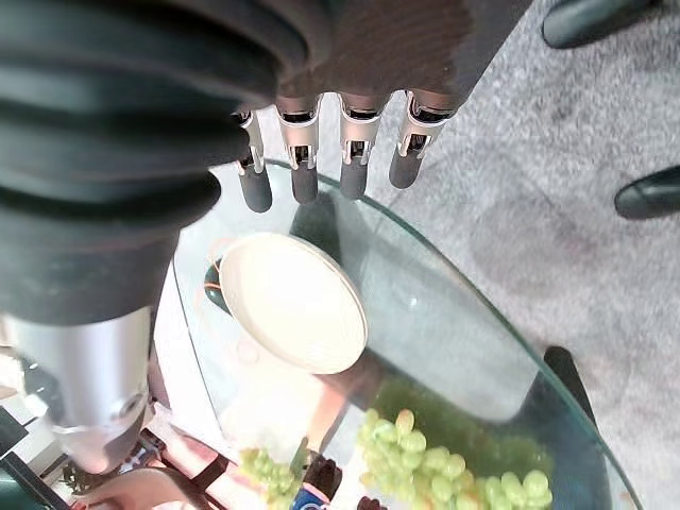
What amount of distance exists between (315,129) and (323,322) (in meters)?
0.285

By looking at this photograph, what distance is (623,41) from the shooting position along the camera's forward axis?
0.441m

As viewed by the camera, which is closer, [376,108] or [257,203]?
[376,108]

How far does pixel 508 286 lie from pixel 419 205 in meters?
0.250

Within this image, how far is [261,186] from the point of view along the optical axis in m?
0.142

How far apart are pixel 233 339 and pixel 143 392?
510mm

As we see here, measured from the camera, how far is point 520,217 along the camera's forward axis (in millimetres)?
620

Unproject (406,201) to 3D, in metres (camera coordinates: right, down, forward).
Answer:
(0.177, -0.152, 0.714)

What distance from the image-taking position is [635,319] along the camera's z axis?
2.026 feet

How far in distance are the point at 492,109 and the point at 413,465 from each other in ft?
1.791

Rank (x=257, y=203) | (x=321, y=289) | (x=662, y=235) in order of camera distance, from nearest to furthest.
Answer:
(x=257, y=203), (x=321, y=289), (x=662, y=235)

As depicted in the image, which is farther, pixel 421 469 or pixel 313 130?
pixel 421 469

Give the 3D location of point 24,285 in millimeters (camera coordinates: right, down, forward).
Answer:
(-40, 2, 46)

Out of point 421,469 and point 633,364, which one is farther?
point 633,364

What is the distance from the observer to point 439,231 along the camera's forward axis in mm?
712

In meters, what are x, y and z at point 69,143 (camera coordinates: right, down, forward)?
(-0.029, -0.015, 0.039)

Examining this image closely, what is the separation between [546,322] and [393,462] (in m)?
0.491

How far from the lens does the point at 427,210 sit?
70.0cm

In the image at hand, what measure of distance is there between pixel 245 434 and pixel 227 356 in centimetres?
28.6

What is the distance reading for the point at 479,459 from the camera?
41.8cm

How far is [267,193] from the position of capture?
150 mm

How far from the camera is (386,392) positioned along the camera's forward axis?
435 mm

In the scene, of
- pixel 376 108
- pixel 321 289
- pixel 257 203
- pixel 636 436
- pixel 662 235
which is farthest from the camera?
pixel 636 436
